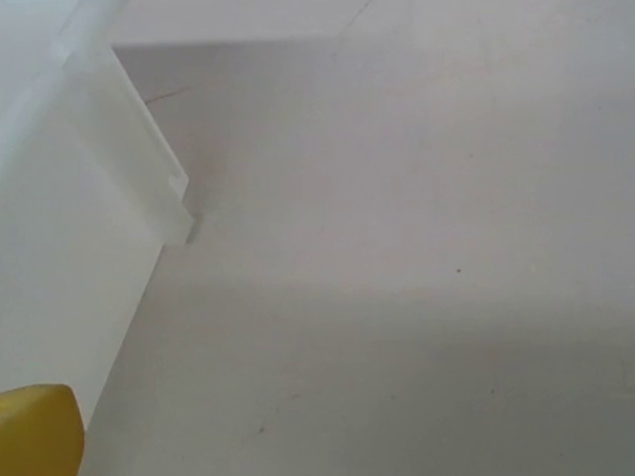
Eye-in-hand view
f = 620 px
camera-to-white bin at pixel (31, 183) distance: 0.140 meters.
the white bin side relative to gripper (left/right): Left.
